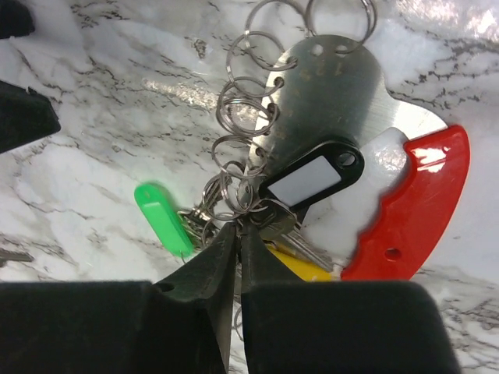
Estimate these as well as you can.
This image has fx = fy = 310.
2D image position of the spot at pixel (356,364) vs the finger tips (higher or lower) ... lower
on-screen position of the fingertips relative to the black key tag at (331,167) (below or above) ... below
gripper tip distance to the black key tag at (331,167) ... 2.1 inches
